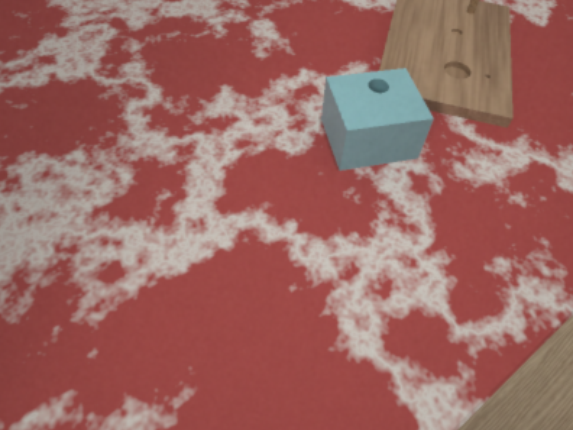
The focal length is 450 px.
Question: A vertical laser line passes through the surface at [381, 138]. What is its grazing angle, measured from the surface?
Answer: approximately 0 deg

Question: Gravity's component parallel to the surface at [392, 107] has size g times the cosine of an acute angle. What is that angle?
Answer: approximately 90 deg

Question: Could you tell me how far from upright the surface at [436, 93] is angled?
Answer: approximately 88 deg

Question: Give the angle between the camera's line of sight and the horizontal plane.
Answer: approximately 57 deg

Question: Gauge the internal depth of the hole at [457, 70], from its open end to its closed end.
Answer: approximately 0.6 cm

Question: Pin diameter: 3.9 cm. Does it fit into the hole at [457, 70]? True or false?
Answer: false

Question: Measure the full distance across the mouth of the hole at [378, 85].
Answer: approximately 1.5 cm

